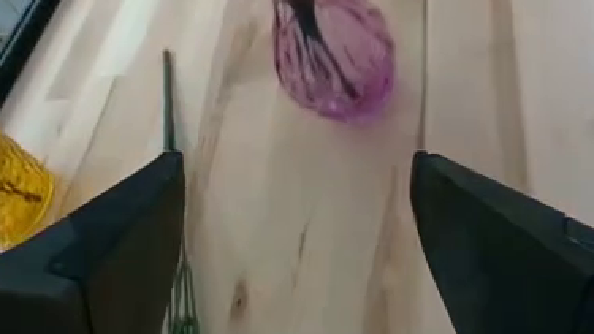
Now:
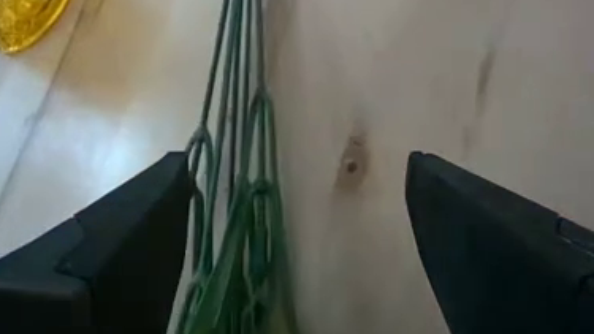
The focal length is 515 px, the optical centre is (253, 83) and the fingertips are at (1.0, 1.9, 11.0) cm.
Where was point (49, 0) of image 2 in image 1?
[36, 204]
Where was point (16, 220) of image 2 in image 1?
out of view
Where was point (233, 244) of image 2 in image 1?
out of view
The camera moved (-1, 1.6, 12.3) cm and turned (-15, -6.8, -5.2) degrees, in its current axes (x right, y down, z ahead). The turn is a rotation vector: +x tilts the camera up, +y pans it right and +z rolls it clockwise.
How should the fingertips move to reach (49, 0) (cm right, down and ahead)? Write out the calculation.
In image 1: (36, 204)
Lens distortion: small
With the camera's turn undone = (36, 204) rotated by (15, 6.8, 5.2) degrees = (105, 49)
Disparity in x = 105 - 49 = 56 px
Pixels from centre = 105 - 253 = -148 px
Depth = (focal length * move right - pixels from centre * move ahead) / disparity = (515 * (-1) - (-148) * 12.3) / 56 = (-515 - (-1820.4)) / 56 = 1305.4 / 56 = 23.3 cm
Right of the camera = (x - centre x) * depth / focal length = (49 - 253) * 23.3 / 515 = -9.2 cm
Down from the camera = (y - centre y) * depth / focal length = (0 - 83) * 23.3 / 515 = -3.8 cm
From the fingertips = (right, down, depth) - fingertips = (-9.2, -3.8, 23.3) - (1.0, 1.9, 11.0) = (-10.2, -5.7, 12.3) cm
Is that point where the fingertips would close? no
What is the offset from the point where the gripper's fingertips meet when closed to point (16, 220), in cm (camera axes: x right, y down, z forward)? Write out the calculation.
In image 1: out of view, so can't triangulate
Estimated depth: about 19.6 cm
Right of the camera = (x - centre x) * depth / focal length = (16 - 253) * 19.6 / 515 = -9.0 cm
Down from the camera = (y - centre y) * depth / focal length = (220 - 83) * 19.6 / 515 = 5.2 cm
From the fingertips = (right, down, depth) - fingertips = (-9.0, 5.2, 19.6) - (1.0, 1.9, 11.0) = (-10.0, 3.3, 8.6) cm
Is that point where the fingertips would close? no
